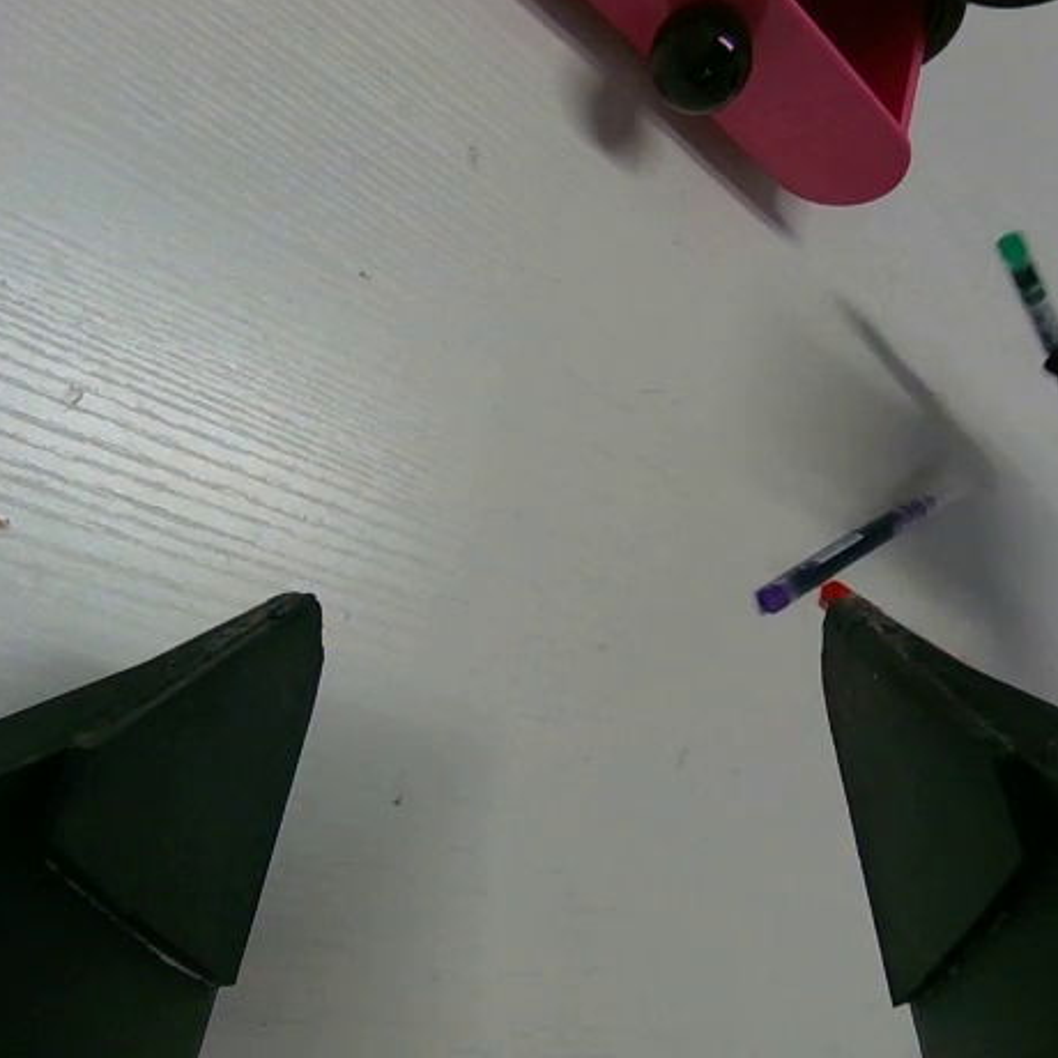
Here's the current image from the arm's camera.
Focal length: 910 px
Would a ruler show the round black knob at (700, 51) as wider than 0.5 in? yes
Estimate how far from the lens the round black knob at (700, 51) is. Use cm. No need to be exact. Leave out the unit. 26
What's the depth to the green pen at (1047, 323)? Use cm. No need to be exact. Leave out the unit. 35
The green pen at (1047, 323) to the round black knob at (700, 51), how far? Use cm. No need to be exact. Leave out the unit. 18
